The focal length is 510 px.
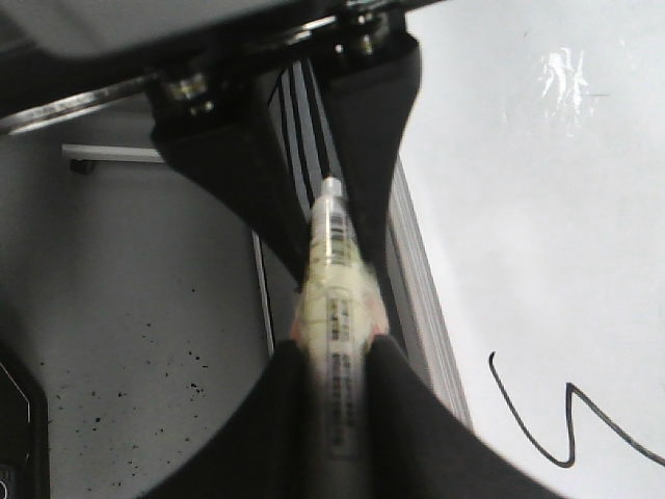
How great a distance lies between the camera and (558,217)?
0.967ft

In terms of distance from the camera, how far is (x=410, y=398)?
0.09 m

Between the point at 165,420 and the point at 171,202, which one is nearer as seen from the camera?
the point at 165,420

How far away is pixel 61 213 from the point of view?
1.07 metres

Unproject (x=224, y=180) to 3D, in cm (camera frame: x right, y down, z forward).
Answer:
(-2.6, -1.3, 11.7)

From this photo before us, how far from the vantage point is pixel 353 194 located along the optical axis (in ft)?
0.43

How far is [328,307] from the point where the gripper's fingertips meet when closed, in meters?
0.02

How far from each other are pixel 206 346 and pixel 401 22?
1.05 metres

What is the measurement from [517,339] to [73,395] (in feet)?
3.00

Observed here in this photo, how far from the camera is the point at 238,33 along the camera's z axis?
108 mm

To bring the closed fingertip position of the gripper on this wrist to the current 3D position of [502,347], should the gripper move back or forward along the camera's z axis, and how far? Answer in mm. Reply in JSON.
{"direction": "forward", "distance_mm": 181}

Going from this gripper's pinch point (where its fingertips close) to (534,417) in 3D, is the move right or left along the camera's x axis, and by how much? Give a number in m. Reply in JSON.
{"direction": "right", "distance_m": 0.108}

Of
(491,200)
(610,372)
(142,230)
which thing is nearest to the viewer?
(610,372)

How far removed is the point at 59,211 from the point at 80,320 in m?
0.24

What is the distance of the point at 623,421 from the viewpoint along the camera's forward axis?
0.26 meters

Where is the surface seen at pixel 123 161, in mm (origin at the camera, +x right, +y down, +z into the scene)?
(-487, -175, 1167)

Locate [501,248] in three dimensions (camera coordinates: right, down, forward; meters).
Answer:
(0.100, 0.006, 0.309)

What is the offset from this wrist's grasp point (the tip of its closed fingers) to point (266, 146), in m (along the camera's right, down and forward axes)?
(-0.017, -0.054, 0.004)

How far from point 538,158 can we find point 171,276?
94.4cm

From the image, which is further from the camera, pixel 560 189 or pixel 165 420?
pixel 165 420

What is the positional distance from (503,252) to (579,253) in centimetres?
4.1

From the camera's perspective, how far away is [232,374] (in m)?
1.07

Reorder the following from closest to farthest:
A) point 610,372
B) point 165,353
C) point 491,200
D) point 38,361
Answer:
point 610,372 → point 491,200 → point 38,361 → point 165,353

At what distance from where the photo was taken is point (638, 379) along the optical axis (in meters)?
0.26

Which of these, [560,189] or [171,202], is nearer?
[560,189]

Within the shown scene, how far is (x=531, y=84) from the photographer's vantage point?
1.045 feet

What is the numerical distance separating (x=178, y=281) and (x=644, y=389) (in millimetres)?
991
